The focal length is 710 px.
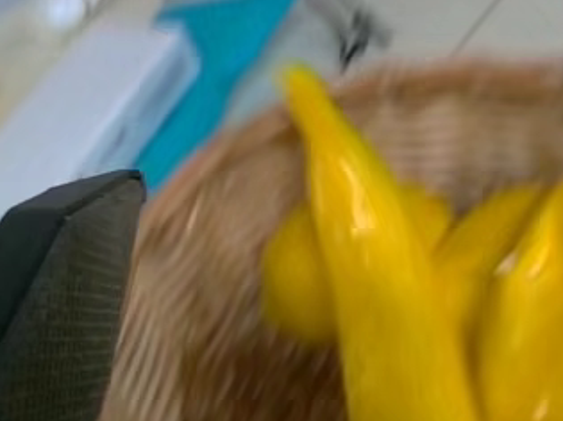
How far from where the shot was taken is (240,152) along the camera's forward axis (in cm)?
26.0

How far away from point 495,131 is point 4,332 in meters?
0.219

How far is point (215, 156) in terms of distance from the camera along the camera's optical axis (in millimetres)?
253

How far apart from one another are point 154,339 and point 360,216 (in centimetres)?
8.0

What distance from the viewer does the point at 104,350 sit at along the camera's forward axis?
0.087m

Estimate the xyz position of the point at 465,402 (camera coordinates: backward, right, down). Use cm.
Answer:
(-20.7, 5.3, 5.5)

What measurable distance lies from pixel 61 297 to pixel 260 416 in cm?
21.2

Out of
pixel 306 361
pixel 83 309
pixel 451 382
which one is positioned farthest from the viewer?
pixel 306 361

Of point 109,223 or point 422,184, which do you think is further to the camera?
point 422,184

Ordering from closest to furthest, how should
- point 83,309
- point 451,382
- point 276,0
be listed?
point 83,309, point 451,382, point 276,0

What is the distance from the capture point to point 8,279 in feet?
0.230

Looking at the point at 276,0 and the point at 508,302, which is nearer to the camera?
the point at 508,302

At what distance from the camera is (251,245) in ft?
0.914

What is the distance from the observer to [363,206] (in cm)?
24.6

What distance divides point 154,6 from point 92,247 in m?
0.496

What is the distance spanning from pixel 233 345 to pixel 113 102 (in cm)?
17.8

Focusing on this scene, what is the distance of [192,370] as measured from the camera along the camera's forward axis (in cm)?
26.3

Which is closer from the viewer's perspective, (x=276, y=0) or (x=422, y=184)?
(x=422, y=184)

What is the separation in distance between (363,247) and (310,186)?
33 mm

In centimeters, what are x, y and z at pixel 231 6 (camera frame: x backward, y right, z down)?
(-47.7, -3.4, -14.0)

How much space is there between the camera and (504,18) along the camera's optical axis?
408mm

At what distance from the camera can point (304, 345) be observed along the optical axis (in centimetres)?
28.6

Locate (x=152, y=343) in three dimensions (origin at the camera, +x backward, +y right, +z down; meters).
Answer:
(-0.241, -0.042, 0.043)
